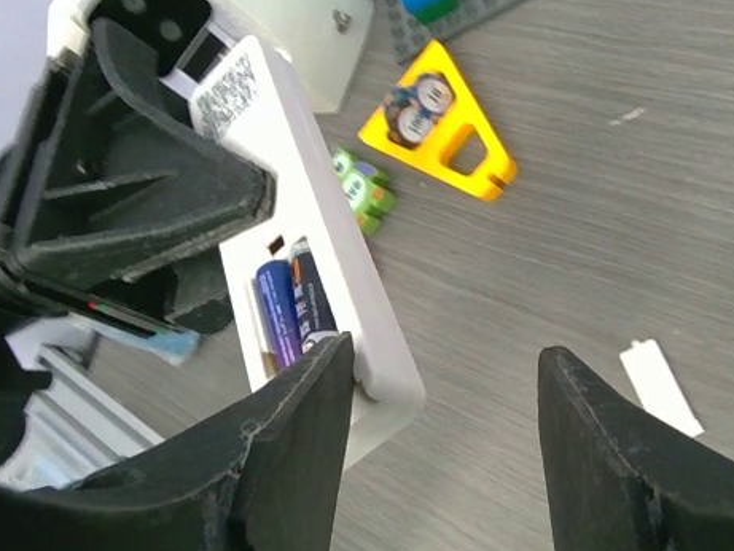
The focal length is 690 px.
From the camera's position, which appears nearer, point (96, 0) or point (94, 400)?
point (96, 0)

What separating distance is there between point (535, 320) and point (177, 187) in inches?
11.84

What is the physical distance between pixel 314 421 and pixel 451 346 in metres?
0.380

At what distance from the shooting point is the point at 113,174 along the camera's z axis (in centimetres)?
23.8

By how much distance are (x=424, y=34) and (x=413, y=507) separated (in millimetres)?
357

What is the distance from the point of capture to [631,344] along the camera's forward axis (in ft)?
1.355

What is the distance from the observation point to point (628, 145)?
436 millimetres

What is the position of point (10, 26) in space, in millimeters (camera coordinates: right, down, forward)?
(-299, -211, 625)

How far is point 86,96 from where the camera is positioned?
0.246 metres

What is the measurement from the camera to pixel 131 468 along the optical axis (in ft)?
0.275

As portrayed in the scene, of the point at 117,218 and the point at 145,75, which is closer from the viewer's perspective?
the point at 117,218

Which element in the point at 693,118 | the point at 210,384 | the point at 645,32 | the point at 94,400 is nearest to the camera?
the point at 693,118

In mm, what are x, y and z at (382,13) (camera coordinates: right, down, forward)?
(15, -219, 579)

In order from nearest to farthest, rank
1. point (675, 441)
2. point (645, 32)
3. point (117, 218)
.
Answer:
1. point (675, 441)
2. point (117, 218)
3. point (645, 32)

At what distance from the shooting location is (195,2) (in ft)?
0.992

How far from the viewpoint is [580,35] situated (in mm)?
471

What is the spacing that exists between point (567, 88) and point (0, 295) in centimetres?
36.4

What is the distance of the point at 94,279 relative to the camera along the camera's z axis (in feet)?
0.724

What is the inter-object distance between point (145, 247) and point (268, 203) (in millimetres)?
41

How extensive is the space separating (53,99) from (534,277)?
1.011 ft

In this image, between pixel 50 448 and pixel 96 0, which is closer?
pixel 96 0

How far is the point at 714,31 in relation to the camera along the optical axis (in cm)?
41.6

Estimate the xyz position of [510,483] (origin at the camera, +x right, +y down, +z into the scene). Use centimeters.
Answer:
(9.5, 13.7, 44.3)
